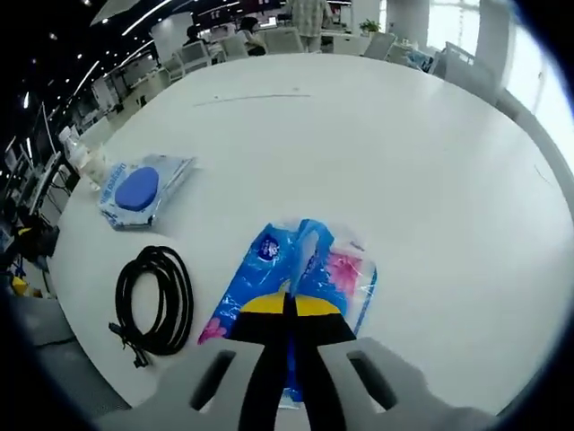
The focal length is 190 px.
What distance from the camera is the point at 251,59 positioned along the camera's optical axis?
0.66 metres

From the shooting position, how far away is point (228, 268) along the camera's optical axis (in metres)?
0.16

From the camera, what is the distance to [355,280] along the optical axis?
0.14 meters

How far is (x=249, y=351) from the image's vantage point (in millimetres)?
56

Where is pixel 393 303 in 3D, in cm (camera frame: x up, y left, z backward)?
(-7.4, -8.2, -12.3)

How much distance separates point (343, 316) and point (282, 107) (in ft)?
1.09

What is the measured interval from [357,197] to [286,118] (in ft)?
0.60

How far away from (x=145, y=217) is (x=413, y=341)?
304 millimetres

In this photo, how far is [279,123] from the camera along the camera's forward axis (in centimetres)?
27.6

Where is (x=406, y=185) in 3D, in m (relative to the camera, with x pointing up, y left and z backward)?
(0.031, -0.133, -0.187)

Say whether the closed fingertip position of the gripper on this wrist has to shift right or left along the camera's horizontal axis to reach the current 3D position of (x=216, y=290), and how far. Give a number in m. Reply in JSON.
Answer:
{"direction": "left", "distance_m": 0.075}

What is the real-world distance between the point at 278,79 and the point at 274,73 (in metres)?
0.08

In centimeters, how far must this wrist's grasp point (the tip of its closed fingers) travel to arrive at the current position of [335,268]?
3.2

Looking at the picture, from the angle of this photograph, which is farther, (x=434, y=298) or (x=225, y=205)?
(x=225, y=205)

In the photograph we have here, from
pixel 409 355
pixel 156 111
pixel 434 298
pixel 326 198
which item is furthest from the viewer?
pixel 156 111

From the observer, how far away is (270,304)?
9.2 cm

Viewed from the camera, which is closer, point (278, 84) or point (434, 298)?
point (434, 298)

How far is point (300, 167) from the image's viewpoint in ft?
0.71

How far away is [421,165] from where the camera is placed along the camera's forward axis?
0.666ft

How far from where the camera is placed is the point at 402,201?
0.18 m

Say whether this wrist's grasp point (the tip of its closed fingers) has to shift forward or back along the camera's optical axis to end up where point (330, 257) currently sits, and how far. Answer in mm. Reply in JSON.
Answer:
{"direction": "forward", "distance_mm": 24}

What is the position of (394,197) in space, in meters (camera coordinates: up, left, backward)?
(0.015, -0.109, -0.179)

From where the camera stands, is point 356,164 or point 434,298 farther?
point 356,164

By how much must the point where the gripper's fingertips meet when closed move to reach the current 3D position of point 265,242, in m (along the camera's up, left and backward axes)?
(0.030, 0.033, -0.029)

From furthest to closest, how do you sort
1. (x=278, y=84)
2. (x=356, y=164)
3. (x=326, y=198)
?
1. (x=278, y=84)
2. (x=356, y=164)
3. (x=326, y=198)

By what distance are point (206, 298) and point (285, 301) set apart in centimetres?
8.7

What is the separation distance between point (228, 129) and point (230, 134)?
0.02m
